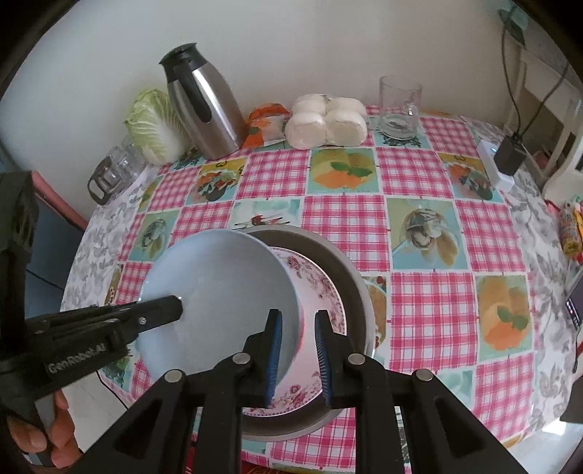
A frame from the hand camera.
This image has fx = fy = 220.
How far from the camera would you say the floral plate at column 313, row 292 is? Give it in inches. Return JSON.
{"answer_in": 9.1}

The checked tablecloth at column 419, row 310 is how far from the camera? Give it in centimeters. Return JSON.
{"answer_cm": 23.4}

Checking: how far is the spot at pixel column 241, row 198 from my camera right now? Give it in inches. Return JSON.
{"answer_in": 14.4}

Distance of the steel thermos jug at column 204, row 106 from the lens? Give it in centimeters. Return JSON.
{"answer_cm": 29.3}

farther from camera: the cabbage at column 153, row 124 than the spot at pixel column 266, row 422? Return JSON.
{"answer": true}

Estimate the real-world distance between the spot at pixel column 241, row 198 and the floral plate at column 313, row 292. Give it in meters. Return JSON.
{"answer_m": 0.222}

